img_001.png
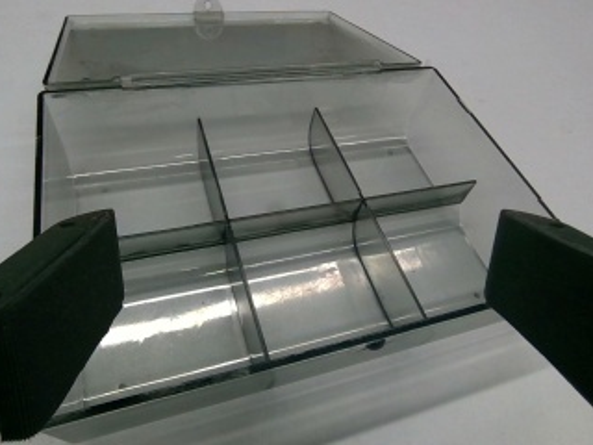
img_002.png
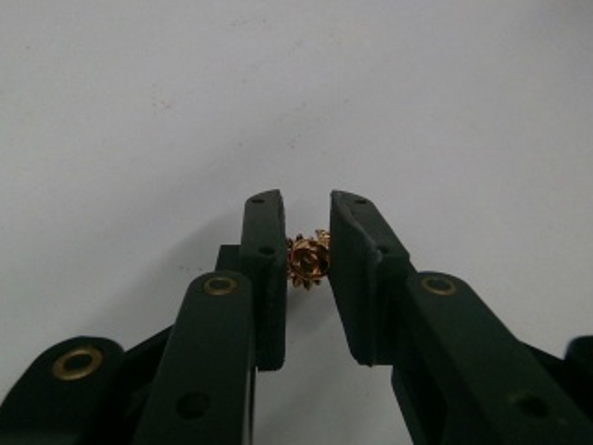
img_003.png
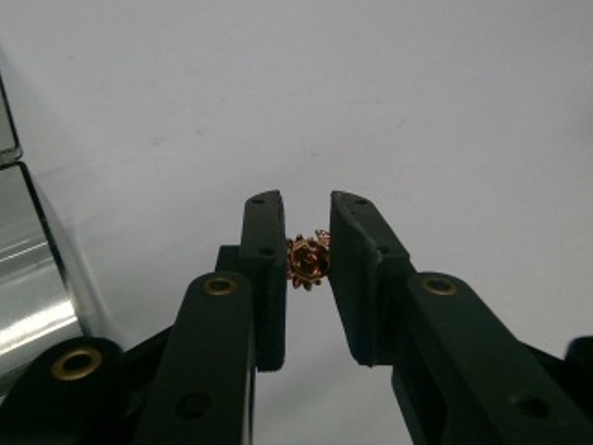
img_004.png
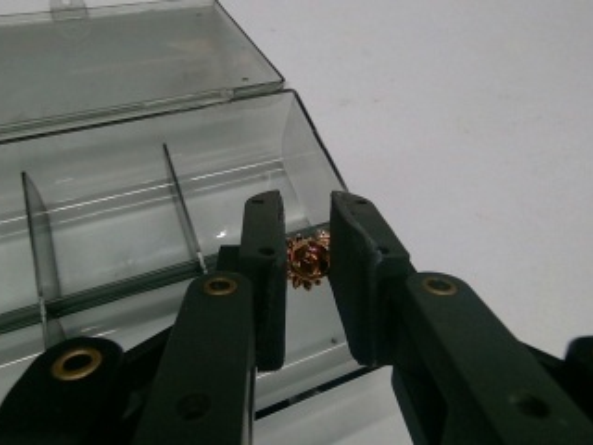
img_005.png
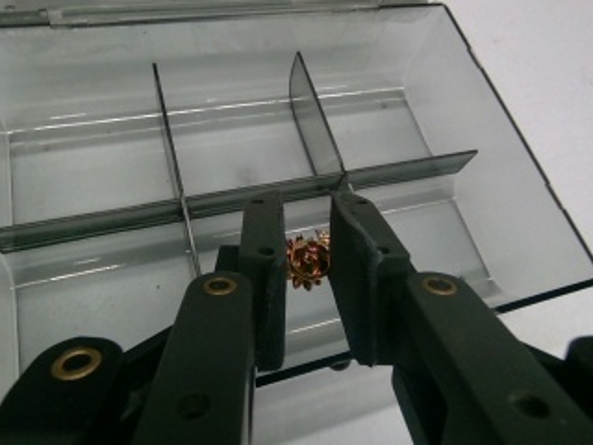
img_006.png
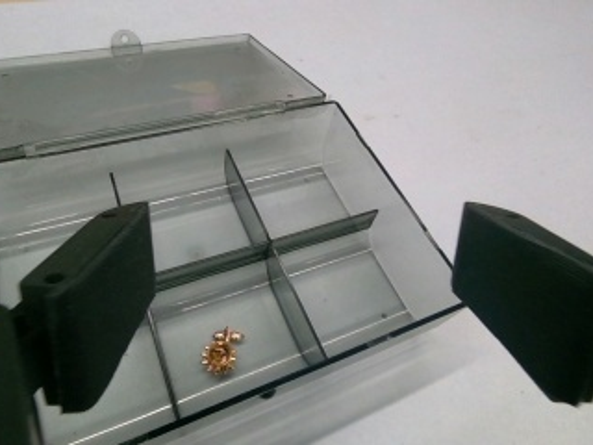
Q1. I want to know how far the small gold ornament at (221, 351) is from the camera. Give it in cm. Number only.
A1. 17.4

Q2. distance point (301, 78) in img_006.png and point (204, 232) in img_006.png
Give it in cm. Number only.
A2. 11.2

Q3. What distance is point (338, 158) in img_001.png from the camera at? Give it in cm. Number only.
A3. 18.9

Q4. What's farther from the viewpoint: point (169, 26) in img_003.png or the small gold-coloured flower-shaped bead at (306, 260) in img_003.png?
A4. point (169, 26) in img_003.png

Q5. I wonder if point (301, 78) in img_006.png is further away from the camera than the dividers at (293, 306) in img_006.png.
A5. Yep

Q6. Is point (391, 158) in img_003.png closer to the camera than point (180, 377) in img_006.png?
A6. Nope

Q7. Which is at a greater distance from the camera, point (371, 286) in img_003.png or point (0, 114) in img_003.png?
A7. point (0, 114) in img_003.png

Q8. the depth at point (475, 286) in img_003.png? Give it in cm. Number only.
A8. 19.4

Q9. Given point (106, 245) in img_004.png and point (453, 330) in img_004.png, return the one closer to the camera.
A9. point (453, 330) in img_004.png

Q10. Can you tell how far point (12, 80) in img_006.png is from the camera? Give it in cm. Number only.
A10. 24.0

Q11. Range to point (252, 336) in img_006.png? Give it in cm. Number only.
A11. 18.3

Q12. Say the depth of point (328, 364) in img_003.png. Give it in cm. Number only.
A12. 16.4

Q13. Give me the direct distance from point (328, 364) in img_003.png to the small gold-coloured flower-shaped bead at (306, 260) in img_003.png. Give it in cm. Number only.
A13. 7.9

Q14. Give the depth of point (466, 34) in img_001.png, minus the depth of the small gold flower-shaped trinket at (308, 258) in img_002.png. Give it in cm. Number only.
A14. 22.5

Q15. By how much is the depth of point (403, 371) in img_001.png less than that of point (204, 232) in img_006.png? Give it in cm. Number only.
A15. 4.8

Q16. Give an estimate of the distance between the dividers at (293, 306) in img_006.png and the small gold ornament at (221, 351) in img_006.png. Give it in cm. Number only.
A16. 3.7

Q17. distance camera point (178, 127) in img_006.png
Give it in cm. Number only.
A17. 19.2

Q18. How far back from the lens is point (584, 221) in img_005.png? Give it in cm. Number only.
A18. 19.8

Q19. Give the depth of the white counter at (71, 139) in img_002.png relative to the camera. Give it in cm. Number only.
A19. 13.3

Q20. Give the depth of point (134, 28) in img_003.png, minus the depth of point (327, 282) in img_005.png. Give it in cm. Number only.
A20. 7.4

